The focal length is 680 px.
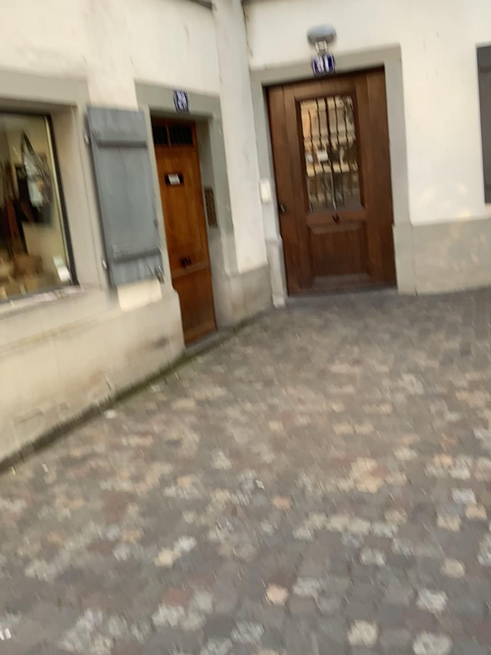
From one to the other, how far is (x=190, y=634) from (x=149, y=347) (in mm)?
2913

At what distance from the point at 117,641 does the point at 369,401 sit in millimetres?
2167

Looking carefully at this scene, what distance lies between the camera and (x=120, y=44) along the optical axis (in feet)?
15.7

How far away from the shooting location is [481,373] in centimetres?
414

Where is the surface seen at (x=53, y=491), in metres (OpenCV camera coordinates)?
(-0.96, 0.81, 3.39)

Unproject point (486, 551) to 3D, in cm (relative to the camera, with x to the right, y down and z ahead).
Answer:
(87, 81, 248)

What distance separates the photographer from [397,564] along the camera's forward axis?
2.47 meters

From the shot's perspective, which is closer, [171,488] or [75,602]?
[75,602]

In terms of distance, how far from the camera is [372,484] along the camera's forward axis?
3.03 meters

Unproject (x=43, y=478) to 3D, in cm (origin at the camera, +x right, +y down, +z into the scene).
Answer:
(-105, 79, 355)

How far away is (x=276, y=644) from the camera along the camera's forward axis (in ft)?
7.09

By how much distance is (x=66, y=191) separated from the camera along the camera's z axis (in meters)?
4.54

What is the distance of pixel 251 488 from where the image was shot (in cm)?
316

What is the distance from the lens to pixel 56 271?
470 cm

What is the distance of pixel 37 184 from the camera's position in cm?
464

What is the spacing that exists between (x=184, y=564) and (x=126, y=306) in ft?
8.15

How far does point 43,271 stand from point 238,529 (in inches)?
101

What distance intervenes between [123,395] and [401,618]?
9.60 ft

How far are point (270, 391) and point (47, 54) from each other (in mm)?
2512
